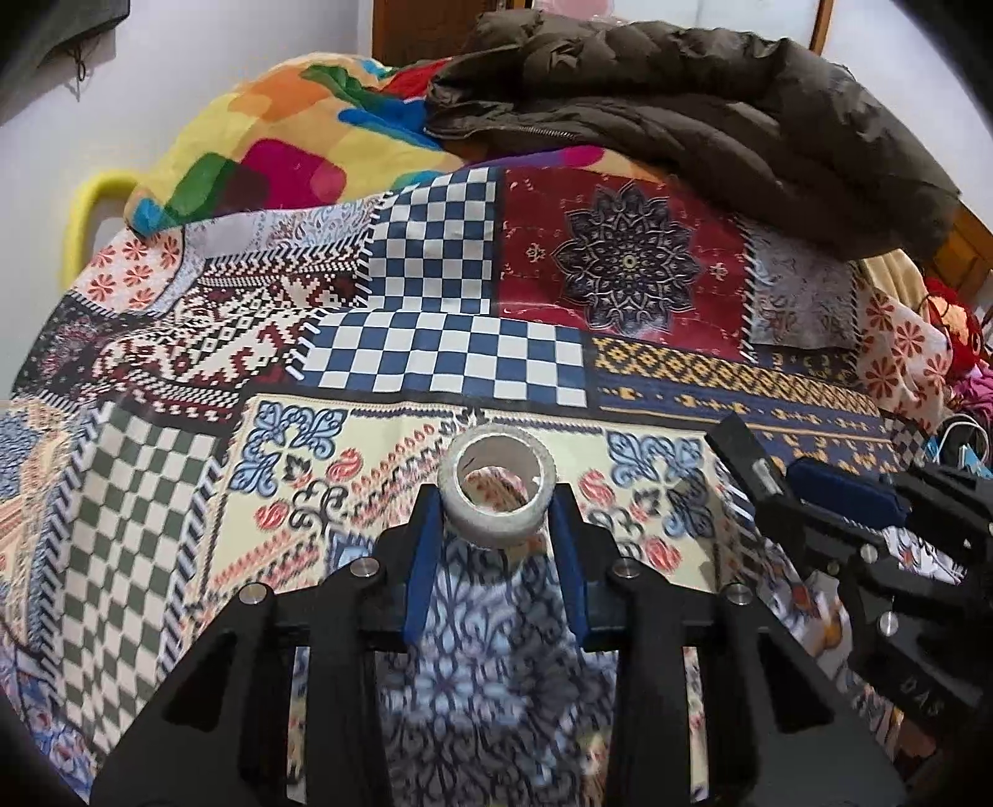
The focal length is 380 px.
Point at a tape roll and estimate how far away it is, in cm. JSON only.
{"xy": [491, 444], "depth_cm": 12.4}
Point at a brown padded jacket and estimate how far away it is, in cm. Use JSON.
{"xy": [770, 130], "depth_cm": 18.0}
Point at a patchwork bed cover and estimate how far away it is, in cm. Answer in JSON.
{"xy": [242, 396], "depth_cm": 16.9}
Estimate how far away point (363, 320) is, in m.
0.199
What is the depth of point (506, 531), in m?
0.105
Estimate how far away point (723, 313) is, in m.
0.263
